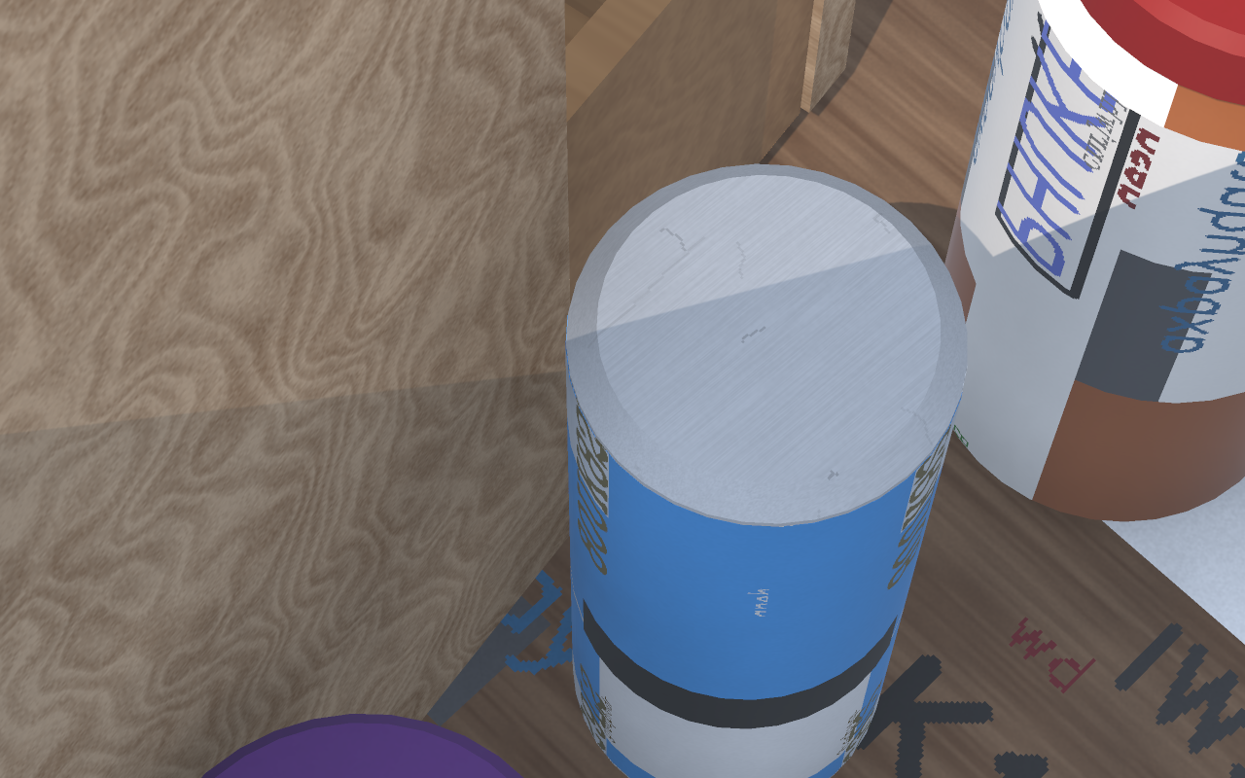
Q1. What's the camera depth reading for the point at (774, 282)?
(A) 15 inches (B) 31 inches (C) 7 inches
A1. (A)

Q2. What's the camera depth reading for the can at (751, 467)?
(A) 14 inches (B) 22 inches (C) 35 inches (D) 9 inches
A2. (A)

Q3. What's the camera depth reading for the point at (1128, 223)?
(A) 10 inches (B) 16 inches
A3. (B)

Q4. What's the camera depth reading for the point at (856, 659)?
(A) 8 inches (B) 17 inches
A4. (B)

Q5. What's the camera depth reading for the point at (379, 730)?
(A) 15 inches (B) 27 inches
A5. (A)

Q6. What's the camera depth reading for the point at (845, 603)?
(A) 23 inches (B) 15 inches (C) 10 inches (D) 7 inches
A6. (B)

